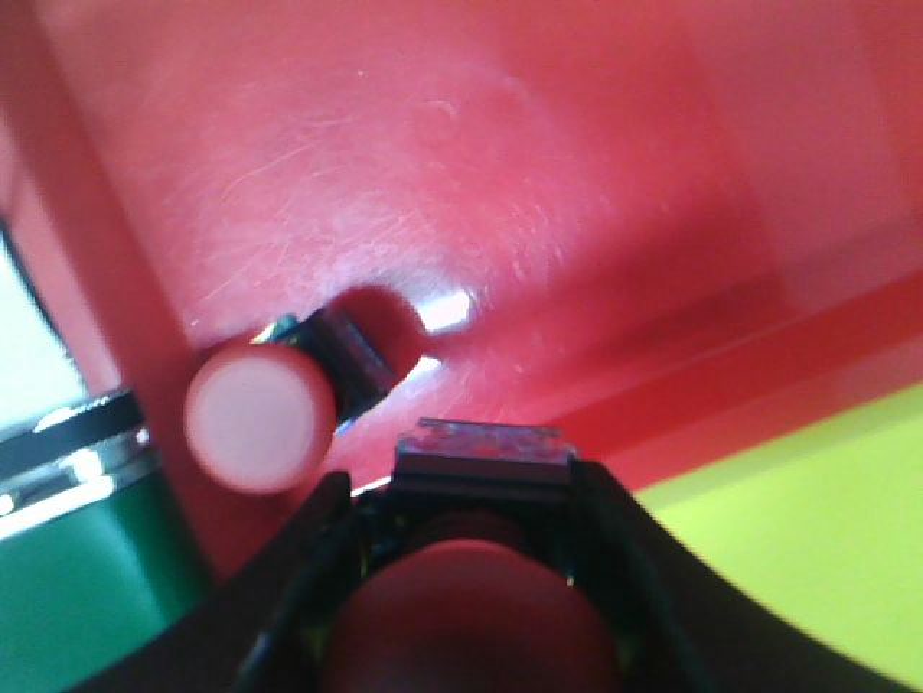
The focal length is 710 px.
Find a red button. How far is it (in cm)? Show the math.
Pixel: (462, 612)
Endpoints: (338, 615), (599, 615)
Size in the image = 599 - 338 = 261 px
Real size ~ 3.2 cm
Depth = focal length * real size / size in the image = 710 * 3.2 / 261 = 8.7 cm
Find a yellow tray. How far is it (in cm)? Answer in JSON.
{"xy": [809, 533], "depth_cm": 24.7}
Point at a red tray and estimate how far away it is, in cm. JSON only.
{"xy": [506, 173], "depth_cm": 24.2}
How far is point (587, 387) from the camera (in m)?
0.248
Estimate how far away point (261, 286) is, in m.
0.254
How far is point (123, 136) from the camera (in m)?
0.253
